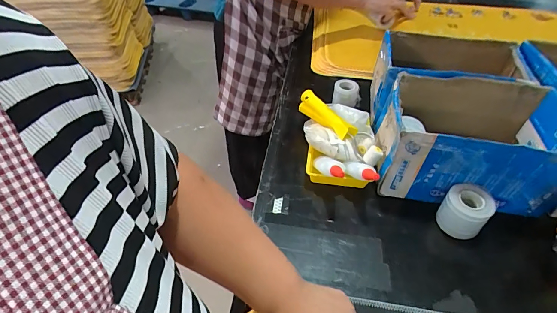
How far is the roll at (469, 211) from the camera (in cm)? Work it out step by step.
Opposite edges: (482, 188), (445, 233)
Real size ≈ 9.4 cm
Size in pixels = √((482 - 445)² + (233 - 188)²) = 58 px
Focal length ≈ 330 px
Distance = focal length × real size / size in pixels = 330 × 9.4 / 58 = 53.5 cm
